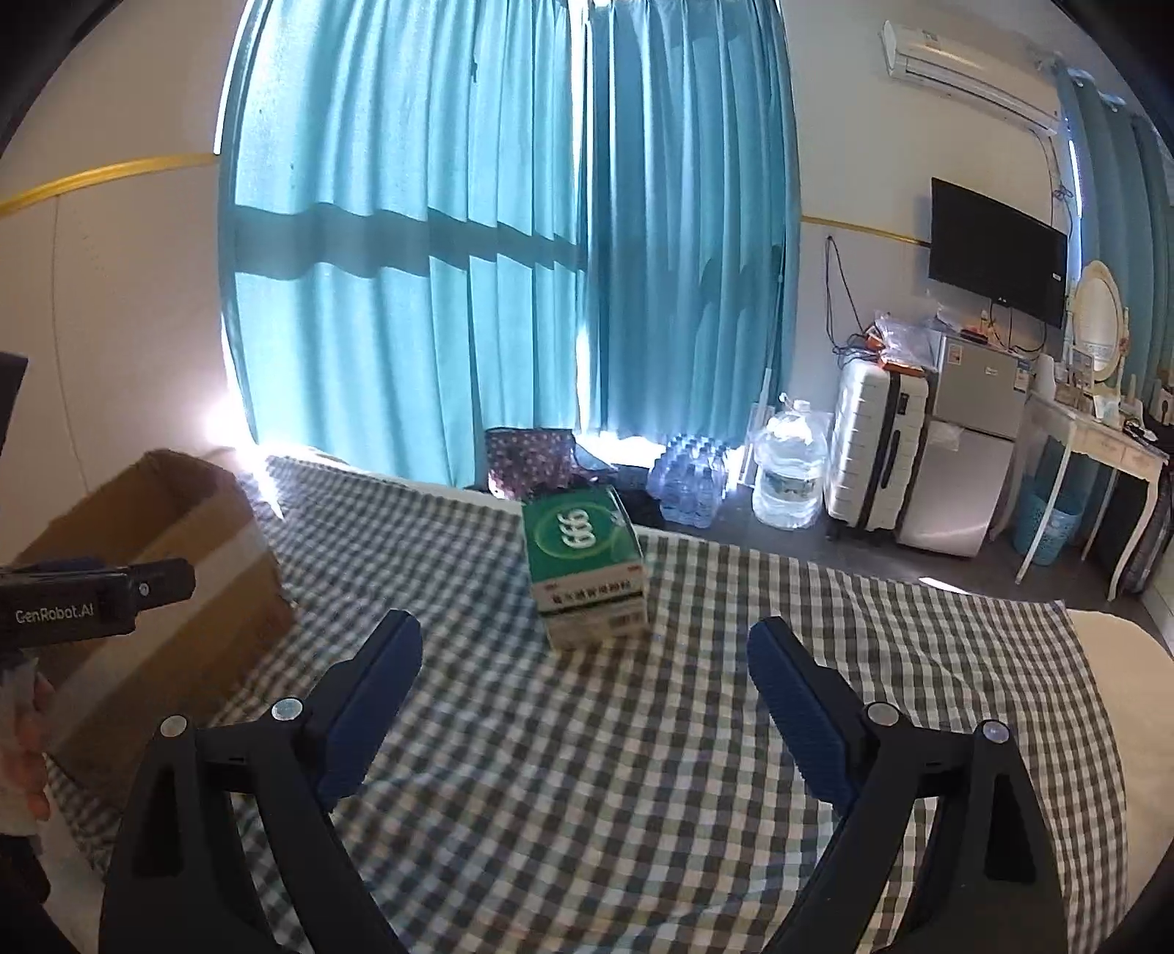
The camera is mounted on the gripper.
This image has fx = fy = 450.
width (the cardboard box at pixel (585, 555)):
7 cm
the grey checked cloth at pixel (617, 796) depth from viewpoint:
21 cm
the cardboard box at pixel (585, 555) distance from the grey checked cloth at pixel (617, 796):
15 cm
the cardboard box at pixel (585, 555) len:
11 cm
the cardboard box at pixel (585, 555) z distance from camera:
29 cm
